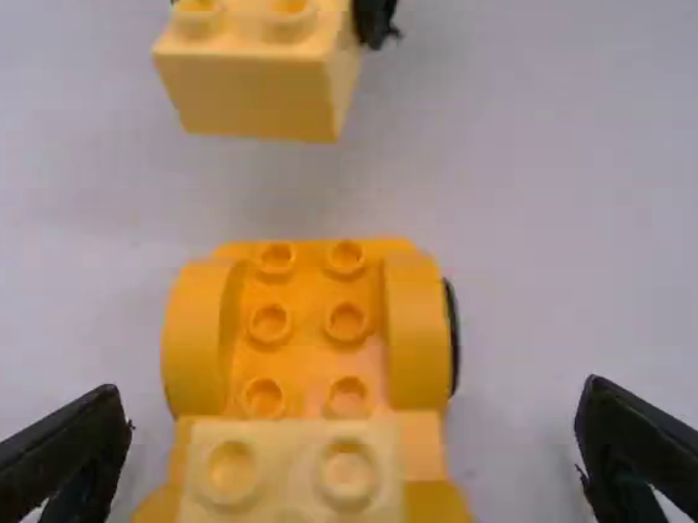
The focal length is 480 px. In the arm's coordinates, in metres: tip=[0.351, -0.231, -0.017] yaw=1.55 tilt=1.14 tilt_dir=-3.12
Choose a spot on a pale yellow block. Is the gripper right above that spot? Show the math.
Pale yellow block: pixel (293, 474)
Where the gripper would land: (350, 406)
Gap right in the image ≈ -0.007 m
Gap up in the image ≈ -0.017 m
Image right, in the arm's axes = (cos(yaw), sin(yaw)) = (cos(1.55), sin(1.55)) = (0.021, 1.000)
Image up, in the arm's axes = (-sin(yaw), cos(yaw)) = (-1.000, 0.021)
Move = gap right × image right + gap up × image up = -0.007 × (0.021, 1.000) + (-0.017) × (-1.000, 0.021) = (0.017, -0.007) m
New position = tip + move = (0.351, -0.231) + (0.017, -0.007) = (0.368, -0.238) m
Length of the move = √(0.017² + (-0.007)²) = 0.018 m
Lined up (within 0.02 m)? 0.018 < 0.02, so yes
